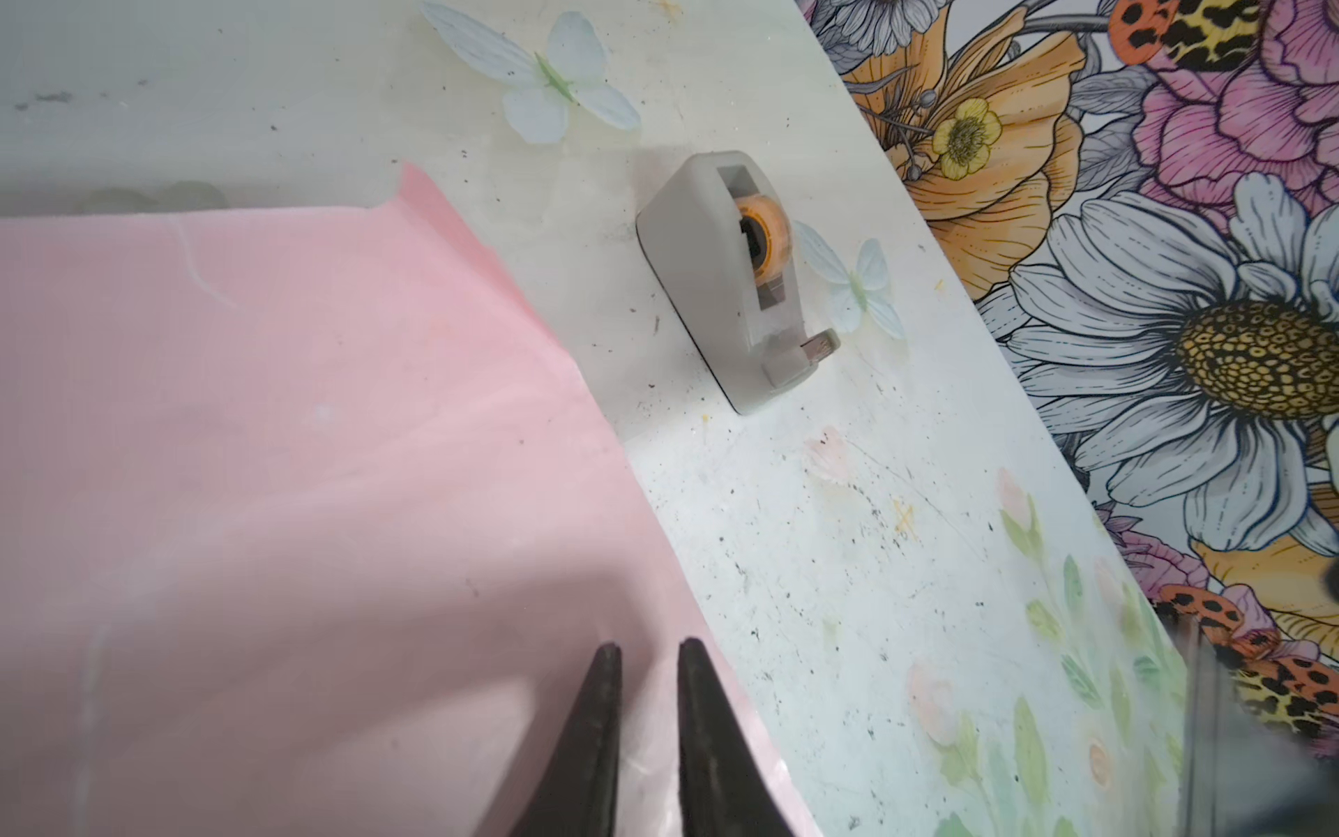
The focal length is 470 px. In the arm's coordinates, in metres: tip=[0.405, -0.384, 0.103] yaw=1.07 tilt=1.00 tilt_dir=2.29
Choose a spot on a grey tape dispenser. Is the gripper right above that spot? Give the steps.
Grey tape dispenser: at (724, 289)
Where the gripper would land: (529, 661)
Offset right in the picture ~ 0.068 m
Offset up in the picture ~ 0.148 m
Picture right, in the arm's axes = (cos(yaw), sin(yaw)) = (cos(1.07), sin(1.07)) = (0.480, 0.877)
Picture up, in the arm's axes = (-sin(yaw), cos(yaw)) = (-0.877, 0.480)
Move = offset right * picture right + offset up * picture up = 0.068 * (0.480, 0.877) + 0.148 * (-0.877, 0.480) = (-0.097, 0.131) m
Target = tip + move = (0.405, -0.384) + (-0.097, 0.131) = (0.308, -0.253) m
Length of the move = sqrt((-0.097)**2 + 0.131**2) = 0.163 m
Lined up (within 0.02 m)? 0.163 >= 0.02, so no
